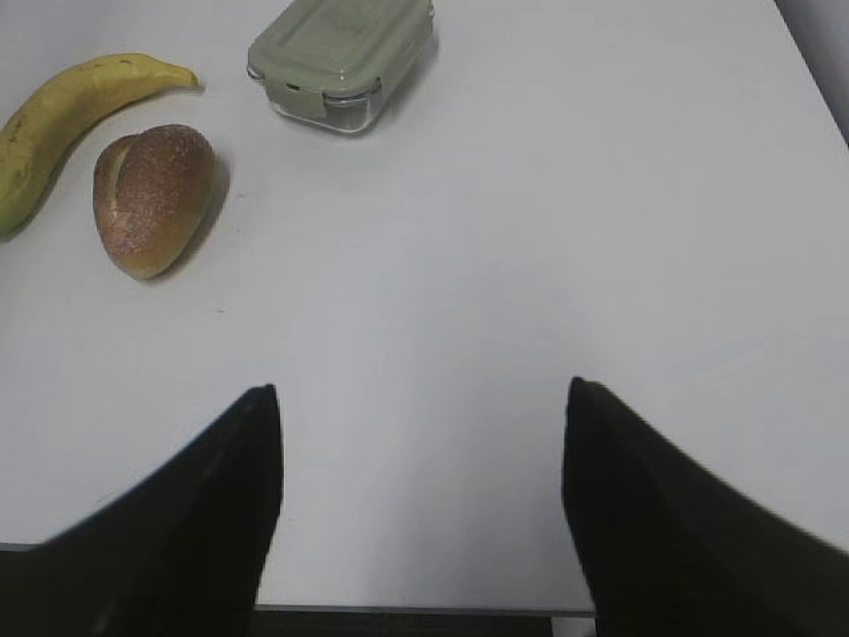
### Does the bread seen at x=153, y=197 lie closer than 41 cm to the tips of the claw?
[1] Yes
[2] No
1

